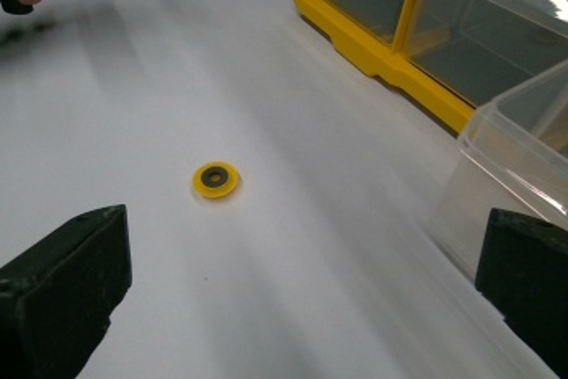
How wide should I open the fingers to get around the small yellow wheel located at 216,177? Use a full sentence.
To fit around the small yellow wheel located at 216,177, the fingers should spread 2.8 cm.

